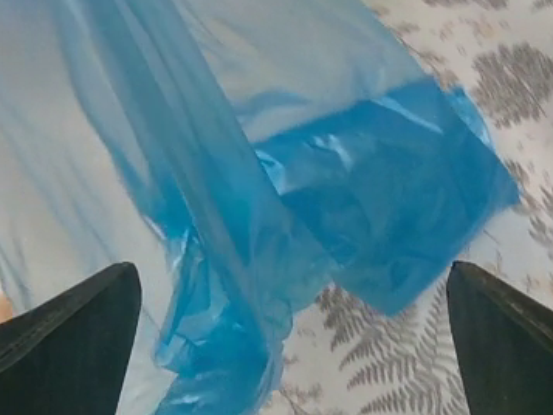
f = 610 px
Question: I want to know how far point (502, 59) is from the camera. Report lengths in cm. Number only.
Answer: 41.2

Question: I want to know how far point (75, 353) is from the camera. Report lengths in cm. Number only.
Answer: 11.0

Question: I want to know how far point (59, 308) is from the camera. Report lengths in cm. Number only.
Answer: 11.2

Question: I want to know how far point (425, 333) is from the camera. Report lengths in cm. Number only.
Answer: 38.0

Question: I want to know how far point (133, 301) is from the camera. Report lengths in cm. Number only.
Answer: 14.7

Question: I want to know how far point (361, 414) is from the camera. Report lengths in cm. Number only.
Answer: 37.7

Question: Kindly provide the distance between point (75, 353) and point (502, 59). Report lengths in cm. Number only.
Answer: 38.0

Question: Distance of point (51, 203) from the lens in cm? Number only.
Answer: 45.7

